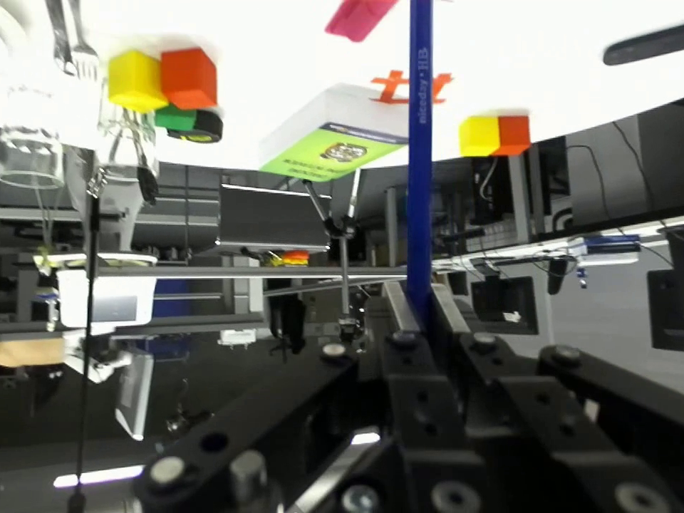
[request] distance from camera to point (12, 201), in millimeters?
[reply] 3135 mm
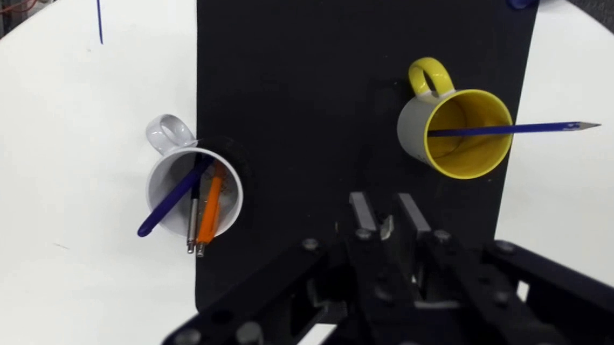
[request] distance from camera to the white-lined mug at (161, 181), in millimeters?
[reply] 357 mm
